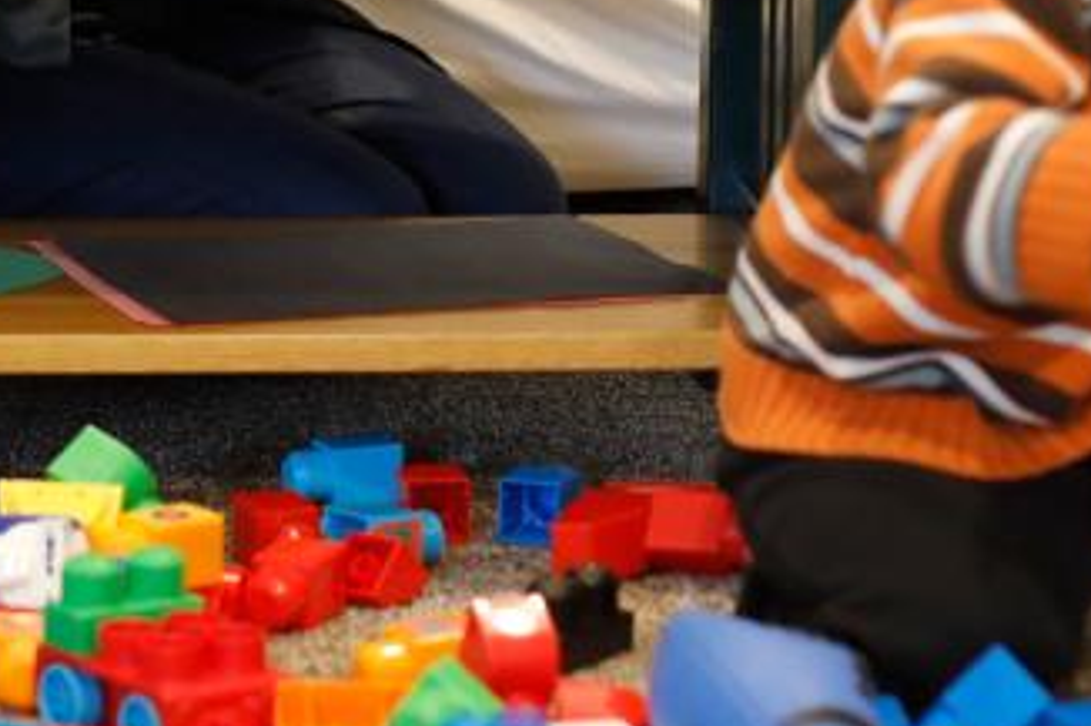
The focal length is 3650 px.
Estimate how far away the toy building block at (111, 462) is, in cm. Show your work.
Edge pixels: (51, 457), (163, 499)
Physical size: about 5.4 cm
Size in pixels = sqrt((163 - 51)^2 + (499 - 457)^2) = 120 px
Distance = focal length * physical size / size in pixels = 3650 * 5.4 / 120 = 164.2 cm
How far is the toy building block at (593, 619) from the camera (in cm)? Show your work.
Edge pixels: (574, 569), (603, 664)
Physical size: about 4.2 cm
Size in pixels = sqrt((603 - 574)^2 + (664 - 569)^2) = 99 px
Distance = focal length * physical size / size in pixels = 3650 * 4.2 / 99 = 154.8 cm
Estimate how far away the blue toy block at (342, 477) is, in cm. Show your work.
Edge pixels: (279, 470), (403, 470)
Physical size: about 5.8 cm
Size in pixels = 403 - 279 = 124 px
Distance = focal length * physical size / size in pixels = 3650 * 5.8 / 124 = 170.7 cm
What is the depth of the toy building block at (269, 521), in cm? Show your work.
Edge pixels: (227, 525), (321, 526)
Physical size: about 4.3 cm
Size in pixels = sqrt((321 - 227)^2 + (526 - 525)^2) = 94 px
Distance = focal length * physical size / size in pixels = 3650 * 4.3 / 94 = 167.0 cm
